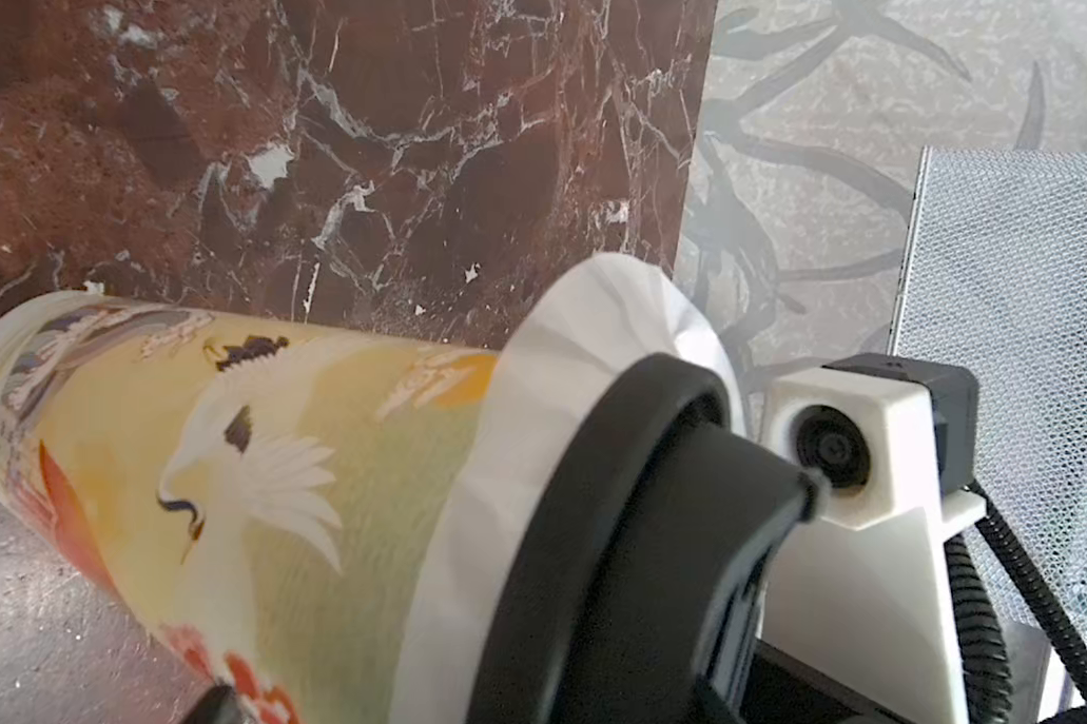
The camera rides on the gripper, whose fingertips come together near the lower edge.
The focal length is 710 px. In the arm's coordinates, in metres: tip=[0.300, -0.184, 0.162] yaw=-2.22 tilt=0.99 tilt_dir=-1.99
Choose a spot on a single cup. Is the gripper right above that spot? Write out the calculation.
Single cup: pixel (265, 497)
Where the gripper would land: (55, 503)
Error right in the image ~ -0.003 m
Error up in the image ~ 0.024 m
Image right, in the arm's axes = (cos(yaw), sin(yaw)) = (cos(-2.22), sin(-2.22)) = (-0.605, -0.797)
Image up, in the arm's axes = (-sin(yaw), cos(yaw)) = (0.797, -0.605)
Move = error right * image right + error up * image up = -0.003 * (-0.605, -0.797) + 0.024 * (0.797, -0.605) = (0.021, -0.012) m
Goal = tip + move = (0.300, -0.184) + (0.021, -0.012) = (0.321, -0.196) m
Distance to move = sqrt(0.021**2 + (-0.012)**2) = 0.024 m
Lined up (within 0.02 m)? 0.024 >= 0.02, so no
